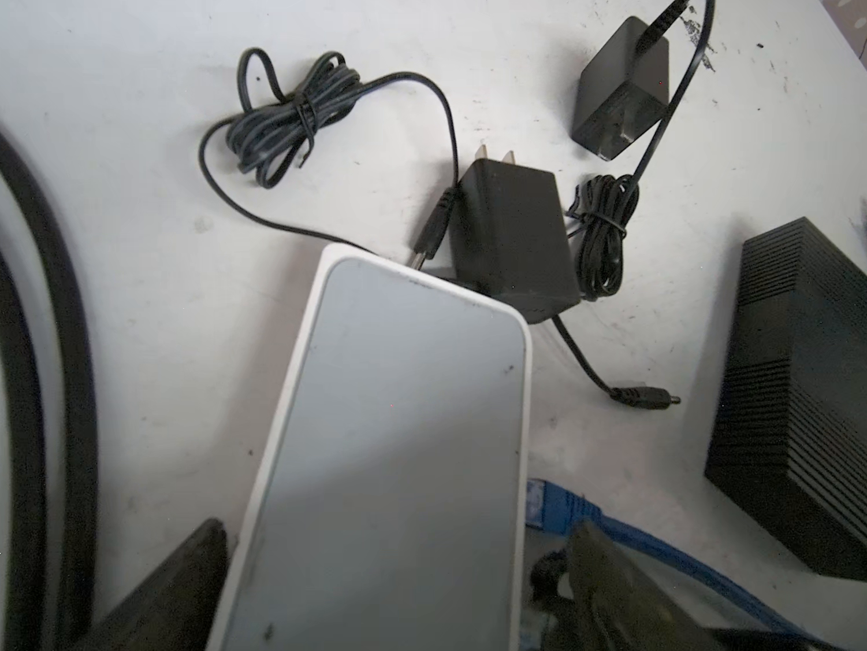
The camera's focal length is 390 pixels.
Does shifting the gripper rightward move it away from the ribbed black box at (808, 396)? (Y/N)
N
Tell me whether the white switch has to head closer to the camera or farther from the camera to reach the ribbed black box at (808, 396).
Farther
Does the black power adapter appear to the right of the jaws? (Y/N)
Y
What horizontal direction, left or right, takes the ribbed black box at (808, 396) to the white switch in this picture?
Left
